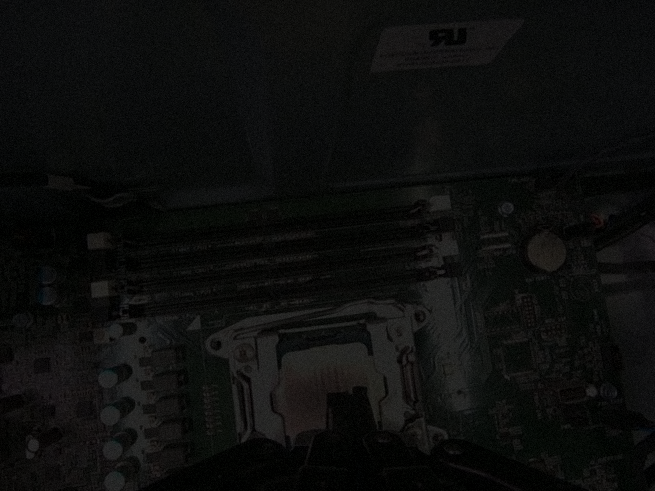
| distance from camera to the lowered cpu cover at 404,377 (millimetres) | 181 |
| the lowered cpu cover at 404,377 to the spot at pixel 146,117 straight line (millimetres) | 145 |
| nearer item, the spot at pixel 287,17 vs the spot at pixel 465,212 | spot at pixel 287,17 |
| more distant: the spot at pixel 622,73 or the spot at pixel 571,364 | spot at pixel 571,364 |
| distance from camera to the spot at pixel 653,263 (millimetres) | 221 |
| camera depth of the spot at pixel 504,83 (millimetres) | 109 |
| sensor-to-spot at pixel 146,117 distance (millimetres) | 108 |
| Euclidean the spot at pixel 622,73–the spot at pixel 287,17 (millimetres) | 99 |
